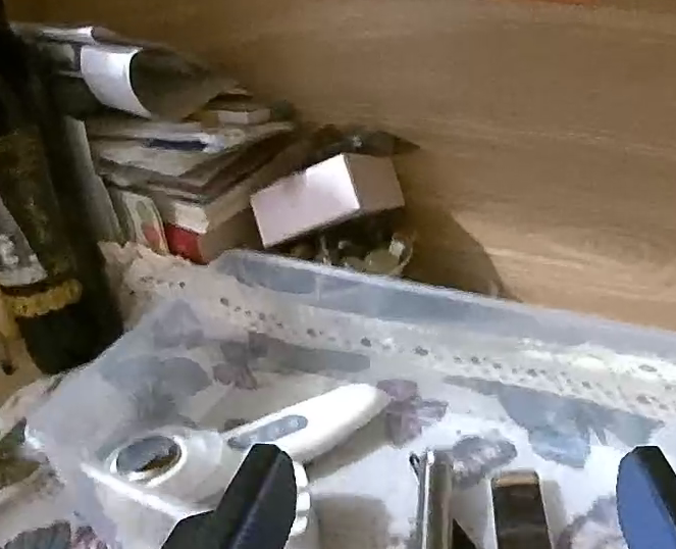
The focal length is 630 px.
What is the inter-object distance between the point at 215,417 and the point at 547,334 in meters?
0.185

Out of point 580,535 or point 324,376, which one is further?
point 324,376

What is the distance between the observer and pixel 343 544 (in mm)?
262

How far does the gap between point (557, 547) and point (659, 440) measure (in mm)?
90

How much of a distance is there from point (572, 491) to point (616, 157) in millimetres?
198

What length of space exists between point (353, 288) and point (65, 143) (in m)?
0.205

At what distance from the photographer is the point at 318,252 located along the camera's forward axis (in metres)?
0.392

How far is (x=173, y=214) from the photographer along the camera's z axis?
392 mm

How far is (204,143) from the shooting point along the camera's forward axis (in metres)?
0.365

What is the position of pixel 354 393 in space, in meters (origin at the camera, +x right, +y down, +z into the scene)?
(0.008, 0.061, 0.322)

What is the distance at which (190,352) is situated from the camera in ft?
1.205

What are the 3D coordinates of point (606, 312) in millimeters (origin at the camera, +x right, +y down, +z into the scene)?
(178, 25, 393)

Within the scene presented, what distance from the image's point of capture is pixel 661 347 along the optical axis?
0.258 metres

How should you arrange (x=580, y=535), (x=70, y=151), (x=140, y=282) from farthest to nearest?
1. (x=140, y=282)
2. (x=70, y=151)
3. (x=580, y=535)

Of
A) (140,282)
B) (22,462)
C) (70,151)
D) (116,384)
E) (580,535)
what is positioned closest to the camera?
(580,535)

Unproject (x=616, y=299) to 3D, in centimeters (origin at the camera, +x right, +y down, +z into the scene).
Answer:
(18.2, 1.6, 38.5)

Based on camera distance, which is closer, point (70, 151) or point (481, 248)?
point (70, 151)

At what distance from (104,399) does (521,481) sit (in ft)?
0.656

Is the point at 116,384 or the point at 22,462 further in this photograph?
the point at 22,462

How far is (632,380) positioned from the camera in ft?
1.047

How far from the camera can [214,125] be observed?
39.1cm

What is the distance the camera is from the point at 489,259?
42.0 cm

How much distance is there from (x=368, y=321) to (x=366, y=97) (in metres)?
0.153
